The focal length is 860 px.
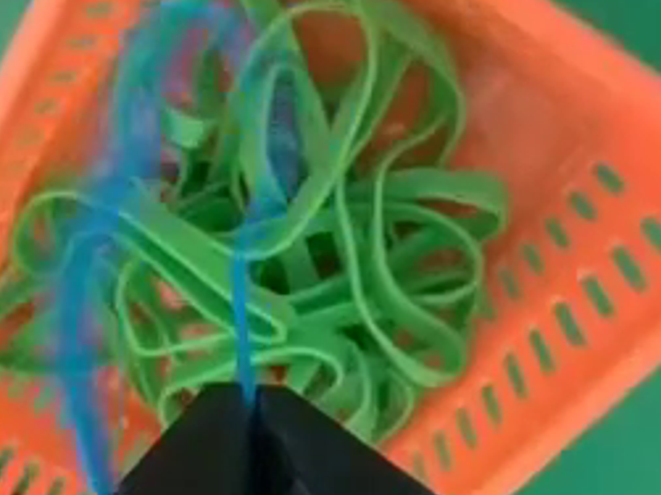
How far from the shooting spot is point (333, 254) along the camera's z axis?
17.5 cm

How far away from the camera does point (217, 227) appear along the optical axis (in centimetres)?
17.4

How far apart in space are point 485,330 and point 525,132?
0.041 metres

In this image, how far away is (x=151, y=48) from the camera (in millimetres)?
166

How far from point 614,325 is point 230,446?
0.086 meters

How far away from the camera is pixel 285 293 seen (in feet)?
0.573

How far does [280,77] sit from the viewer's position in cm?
16.5

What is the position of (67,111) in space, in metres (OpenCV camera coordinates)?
(-0.052, -0.027, 0.162)

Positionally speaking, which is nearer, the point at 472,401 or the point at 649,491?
the point at 472,401

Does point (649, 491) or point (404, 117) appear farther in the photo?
point (649, 491)

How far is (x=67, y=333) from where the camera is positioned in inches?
7.39

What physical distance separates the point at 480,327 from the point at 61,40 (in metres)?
0.099

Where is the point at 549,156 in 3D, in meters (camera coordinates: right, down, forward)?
(0.043, -0.018, 0.184)

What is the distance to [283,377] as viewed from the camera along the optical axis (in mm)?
174

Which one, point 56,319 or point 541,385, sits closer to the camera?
point 541,385

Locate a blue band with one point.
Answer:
[106,217]

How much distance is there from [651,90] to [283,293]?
77 mm

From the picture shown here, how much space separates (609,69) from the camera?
12.8 cm
